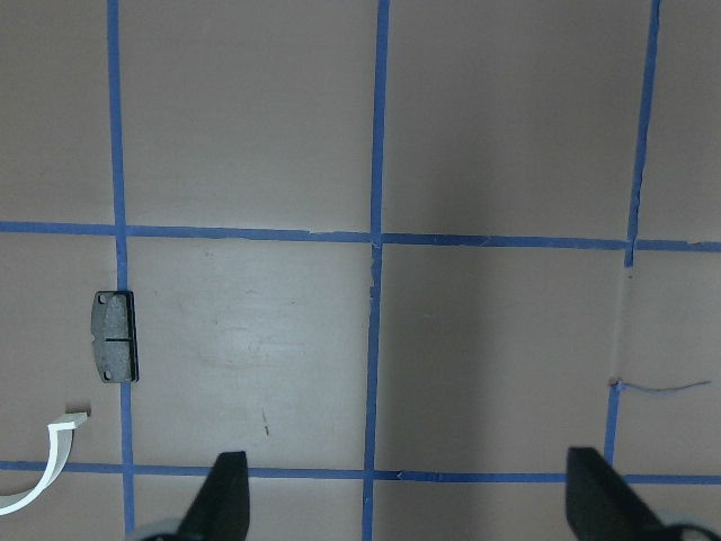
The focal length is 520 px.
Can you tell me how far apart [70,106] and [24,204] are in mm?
101

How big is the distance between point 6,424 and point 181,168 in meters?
0.309

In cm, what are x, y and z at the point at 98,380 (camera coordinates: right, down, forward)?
(-25.7, 10.4, 50.6)

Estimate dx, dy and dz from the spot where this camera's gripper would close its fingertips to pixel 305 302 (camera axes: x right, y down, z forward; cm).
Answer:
(-6.7, -2.9, 33.8)

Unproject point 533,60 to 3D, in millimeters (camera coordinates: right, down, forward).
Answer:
(153, -191, 469)

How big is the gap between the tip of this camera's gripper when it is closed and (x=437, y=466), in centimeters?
39.4

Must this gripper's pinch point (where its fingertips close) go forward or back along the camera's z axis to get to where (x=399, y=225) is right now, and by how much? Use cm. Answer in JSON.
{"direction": "forward", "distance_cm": 32.9}

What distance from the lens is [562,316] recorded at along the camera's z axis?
50.4cm

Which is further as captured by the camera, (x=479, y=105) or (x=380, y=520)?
(x=380, y=520)

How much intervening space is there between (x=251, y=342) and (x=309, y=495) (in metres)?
0.168

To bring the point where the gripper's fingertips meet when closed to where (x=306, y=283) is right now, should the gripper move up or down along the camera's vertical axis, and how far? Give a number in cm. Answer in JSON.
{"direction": "up", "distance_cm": 4.7}

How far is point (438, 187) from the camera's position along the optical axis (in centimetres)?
48.4

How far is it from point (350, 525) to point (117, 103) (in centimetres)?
46.5

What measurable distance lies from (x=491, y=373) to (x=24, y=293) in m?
0.454

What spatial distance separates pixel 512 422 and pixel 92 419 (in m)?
0.413

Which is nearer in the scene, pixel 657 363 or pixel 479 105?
pixel 479 105

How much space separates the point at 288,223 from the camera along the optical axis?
0.487m

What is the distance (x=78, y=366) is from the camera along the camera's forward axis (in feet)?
1.654

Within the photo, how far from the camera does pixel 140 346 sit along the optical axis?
50.2 centimetres

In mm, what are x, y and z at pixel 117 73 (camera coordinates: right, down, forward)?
(-219, -177, 465)

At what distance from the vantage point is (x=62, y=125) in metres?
0.471

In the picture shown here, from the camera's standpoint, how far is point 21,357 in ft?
1.647

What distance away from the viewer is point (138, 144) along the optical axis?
475 millimetres

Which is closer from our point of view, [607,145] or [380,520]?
[607,145]

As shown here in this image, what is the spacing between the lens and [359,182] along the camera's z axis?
483 mm
